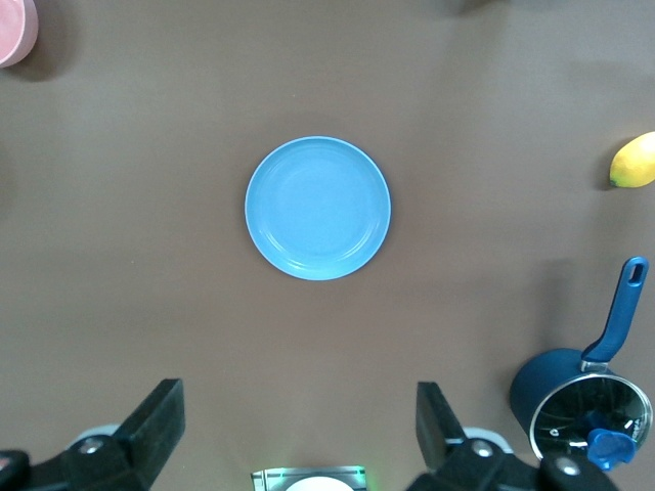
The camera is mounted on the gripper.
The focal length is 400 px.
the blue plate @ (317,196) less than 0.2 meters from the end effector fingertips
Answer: No.
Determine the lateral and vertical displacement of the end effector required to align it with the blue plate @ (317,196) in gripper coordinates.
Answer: 0.003 meters left, 0.084 meters up.
